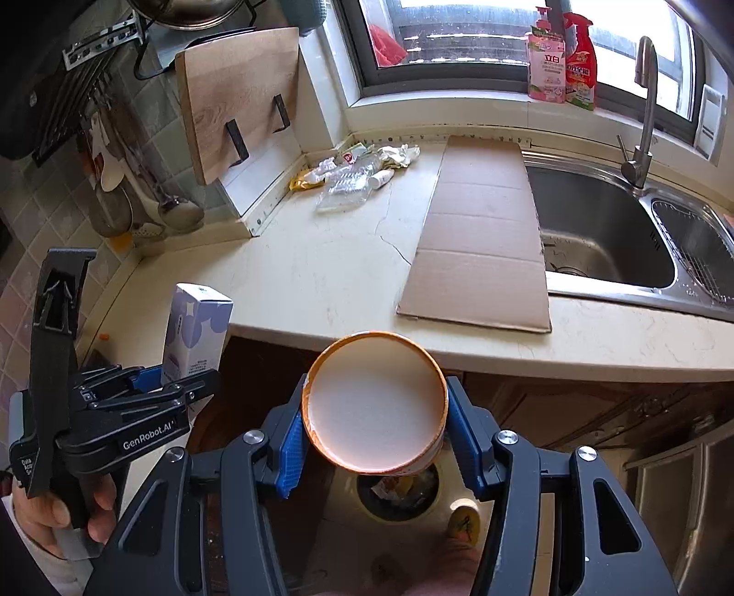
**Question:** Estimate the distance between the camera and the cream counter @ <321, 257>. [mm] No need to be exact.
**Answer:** Approximately 460mm.

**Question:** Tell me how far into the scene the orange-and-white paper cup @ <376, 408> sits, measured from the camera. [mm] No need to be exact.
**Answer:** The orange-and-white paper cup @ <376, 408> sits about 107mm away.

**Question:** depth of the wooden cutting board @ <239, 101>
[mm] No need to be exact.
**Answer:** Somewhere near 399mm.

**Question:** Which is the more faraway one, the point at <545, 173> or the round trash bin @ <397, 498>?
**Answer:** The round trash bin @ <397, 498> is further.

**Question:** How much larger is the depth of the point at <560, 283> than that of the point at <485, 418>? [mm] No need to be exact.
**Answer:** About 241mm.

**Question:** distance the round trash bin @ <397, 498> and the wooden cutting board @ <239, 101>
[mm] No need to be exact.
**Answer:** roughly 1270mm

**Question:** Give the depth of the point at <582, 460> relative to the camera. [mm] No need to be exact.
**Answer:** 61mm or so.

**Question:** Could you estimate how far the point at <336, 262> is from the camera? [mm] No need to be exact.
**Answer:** 445mm, roughly.

